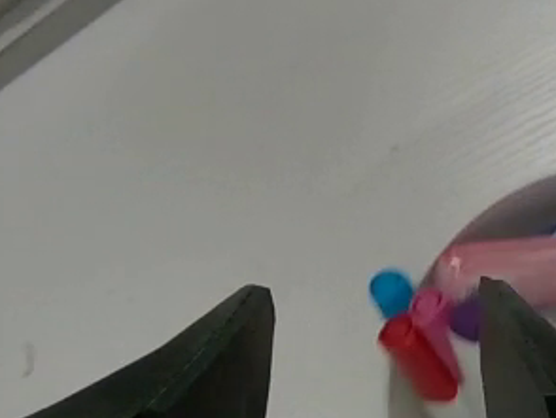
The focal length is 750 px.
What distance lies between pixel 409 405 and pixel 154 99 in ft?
0.750

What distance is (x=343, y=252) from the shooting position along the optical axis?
0.342 m

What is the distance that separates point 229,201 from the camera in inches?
14.62

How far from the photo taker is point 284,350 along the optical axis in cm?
35.3

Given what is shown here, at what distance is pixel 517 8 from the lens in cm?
31.1

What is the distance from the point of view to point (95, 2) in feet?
1.381

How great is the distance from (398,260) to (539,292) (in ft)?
0.403

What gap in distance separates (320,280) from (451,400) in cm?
13.9

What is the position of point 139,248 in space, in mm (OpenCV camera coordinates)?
(-69, 20, 395)

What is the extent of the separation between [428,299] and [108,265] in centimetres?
23.7

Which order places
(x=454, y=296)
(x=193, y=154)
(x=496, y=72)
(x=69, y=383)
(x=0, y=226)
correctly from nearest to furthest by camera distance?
(x=454, y=296), (x=496, y=72), (x=193, y=154), (x=69, y=383), (x=0, y=226)

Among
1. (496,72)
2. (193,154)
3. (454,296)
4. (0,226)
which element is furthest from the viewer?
(0,226)

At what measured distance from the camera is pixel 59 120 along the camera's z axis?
42.4 cm

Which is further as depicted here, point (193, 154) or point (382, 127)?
point (193, 154)

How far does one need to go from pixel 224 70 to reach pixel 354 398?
0.170 m

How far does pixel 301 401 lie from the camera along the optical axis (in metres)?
0.348

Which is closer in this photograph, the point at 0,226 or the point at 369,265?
the point at 369,265

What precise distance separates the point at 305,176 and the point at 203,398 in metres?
0.257

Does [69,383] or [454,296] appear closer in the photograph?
[454,296]

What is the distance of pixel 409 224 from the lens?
1.076ft

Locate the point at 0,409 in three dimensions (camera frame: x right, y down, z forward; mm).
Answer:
(-146, 108, 429)

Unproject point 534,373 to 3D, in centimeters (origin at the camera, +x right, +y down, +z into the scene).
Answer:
(3.3, 2.1, 9.2)

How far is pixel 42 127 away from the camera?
0.429m
